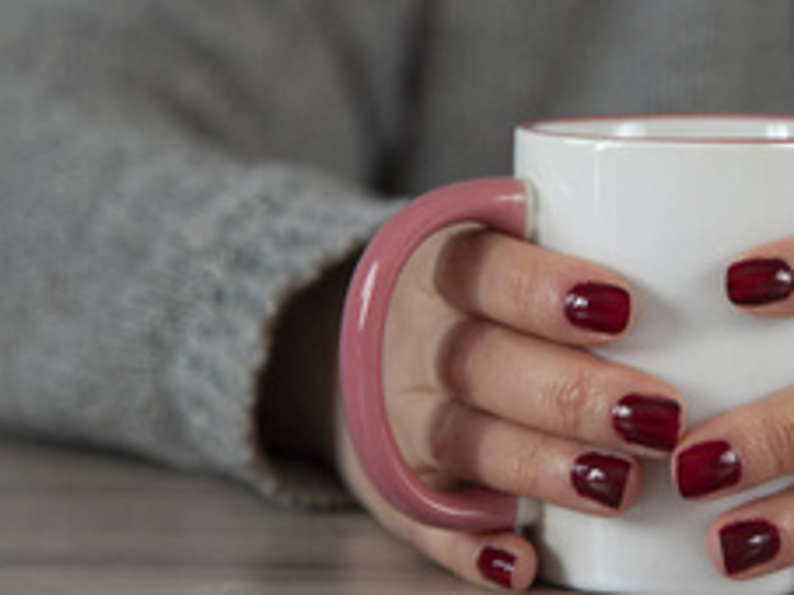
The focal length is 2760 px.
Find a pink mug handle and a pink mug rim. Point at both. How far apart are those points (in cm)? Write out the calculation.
Pink mug handle: at (372, 348), depth ≈ 59.4 cm
Pink mug rim: at (701, 138), depth ≈ 60.7 cm
Difference in the image plane ≈ 8.4 cm
Depth difference = 60.7 − 59.4 = 1.3 cm
Straight-line distance = √(difference in the image plane² + depth difference²) = √(8.4² + 1.3²) = 8.5 cm
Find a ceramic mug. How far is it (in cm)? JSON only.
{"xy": [676, 313], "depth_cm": 58.8}
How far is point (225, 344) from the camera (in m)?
0.70
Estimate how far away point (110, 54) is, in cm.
88.6
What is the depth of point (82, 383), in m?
0.75
